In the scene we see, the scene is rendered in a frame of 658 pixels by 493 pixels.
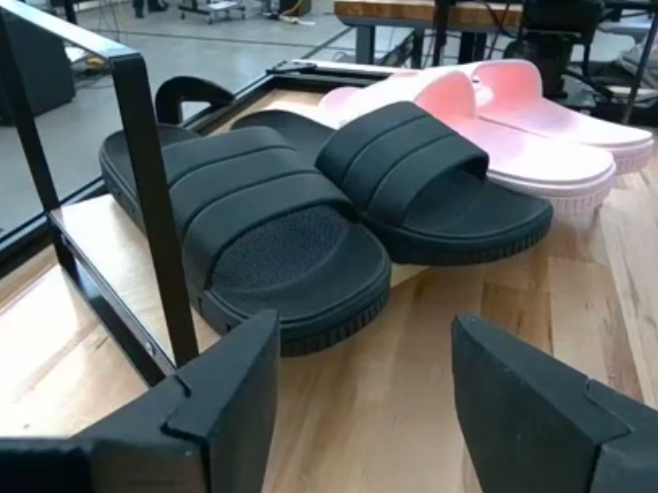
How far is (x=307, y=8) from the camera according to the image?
18.185 ft

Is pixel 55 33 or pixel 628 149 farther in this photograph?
pixel 628 149

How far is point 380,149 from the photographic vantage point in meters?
0.320

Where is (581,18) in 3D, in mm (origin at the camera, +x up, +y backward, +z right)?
(259, -591, 286)

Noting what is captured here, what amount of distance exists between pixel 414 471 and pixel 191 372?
0.196m

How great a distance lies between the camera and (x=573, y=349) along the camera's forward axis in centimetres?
30.7

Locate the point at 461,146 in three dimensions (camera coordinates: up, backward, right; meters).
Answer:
(0.064, -0.333, 0.084)

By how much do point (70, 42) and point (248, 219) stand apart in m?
0.105

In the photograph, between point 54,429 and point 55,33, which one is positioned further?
point 54,429

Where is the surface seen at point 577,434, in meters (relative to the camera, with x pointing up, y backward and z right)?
(-0.022, -0.061, 0.029)

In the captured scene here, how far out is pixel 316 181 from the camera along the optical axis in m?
0.286

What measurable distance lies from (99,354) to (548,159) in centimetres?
32.0

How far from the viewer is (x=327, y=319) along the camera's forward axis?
23.6cm

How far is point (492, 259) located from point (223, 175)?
15.9 centimetres

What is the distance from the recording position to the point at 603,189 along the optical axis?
0.349m

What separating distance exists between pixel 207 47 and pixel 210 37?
15.15 inches

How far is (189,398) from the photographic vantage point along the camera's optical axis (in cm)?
6.8

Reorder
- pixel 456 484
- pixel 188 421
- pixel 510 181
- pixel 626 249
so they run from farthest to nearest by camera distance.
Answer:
1. pixel 626 249
2. pixel 510 181
3. pixel 456 484
4. pixel 188 421

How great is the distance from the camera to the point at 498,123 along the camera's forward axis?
429 millimetres

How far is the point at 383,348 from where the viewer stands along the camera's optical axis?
0.310 metres

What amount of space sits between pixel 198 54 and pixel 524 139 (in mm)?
4095

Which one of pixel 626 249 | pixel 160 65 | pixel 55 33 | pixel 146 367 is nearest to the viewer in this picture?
pixel 55 33
